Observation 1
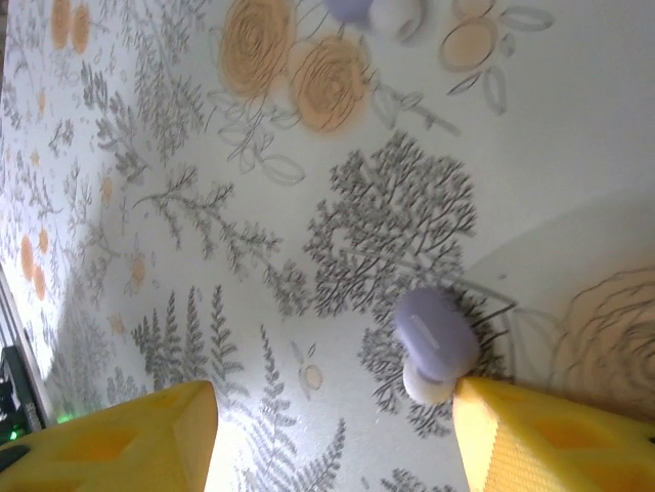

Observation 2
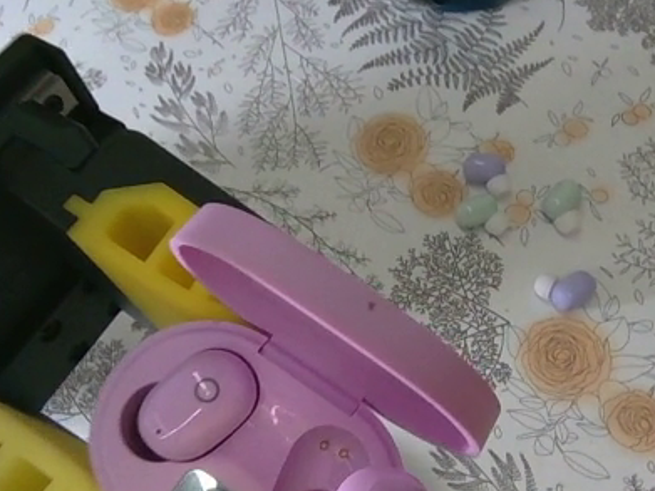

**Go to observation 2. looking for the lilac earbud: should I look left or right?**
left

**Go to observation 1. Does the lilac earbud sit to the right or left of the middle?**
right

